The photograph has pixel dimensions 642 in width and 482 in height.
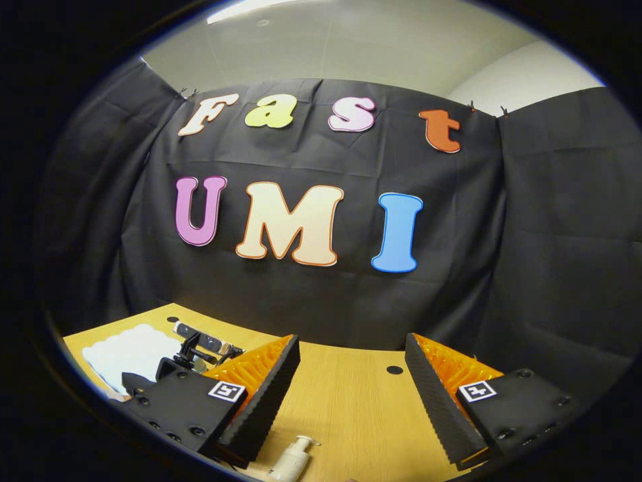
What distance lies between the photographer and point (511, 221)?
0.580m

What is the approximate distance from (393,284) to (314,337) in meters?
0.369

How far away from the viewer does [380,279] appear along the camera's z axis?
711 millimetres

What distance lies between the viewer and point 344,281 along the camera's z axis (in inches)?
28.62

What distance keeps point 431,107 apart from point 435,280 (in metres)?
0.919

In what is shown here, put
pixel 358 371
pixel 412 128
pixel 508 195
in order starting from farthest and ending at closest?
pixel 412 128 → pixel 508 195 → pixel 358 371

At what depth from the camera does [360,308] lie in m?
0.715

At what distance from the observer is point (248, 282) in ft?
2.508

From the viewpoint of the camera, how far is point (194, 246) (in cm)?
77.6

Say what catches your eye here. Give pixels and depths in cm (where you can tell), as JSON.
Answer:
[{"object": "table", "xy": [355, 408], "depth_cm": 35.9}, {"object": "suitcase", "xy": [128, 355]}]

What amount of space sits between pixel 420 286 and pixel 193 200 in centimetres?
98.4

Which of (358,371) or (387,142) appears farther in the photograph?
(387,142)

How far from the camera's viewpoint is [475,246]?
654mm

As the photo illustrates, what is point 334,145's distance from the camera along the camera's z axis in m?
0.776

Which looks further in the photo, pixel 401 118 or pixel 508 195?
pixel 401 118

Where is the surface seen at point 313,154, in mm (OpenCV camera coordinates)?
(-40, -383, 777)

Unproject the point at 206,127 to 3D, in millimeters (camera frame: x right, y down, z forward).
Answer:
(-609, -642, 821)

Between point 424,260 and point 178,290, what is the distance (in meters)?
1.049
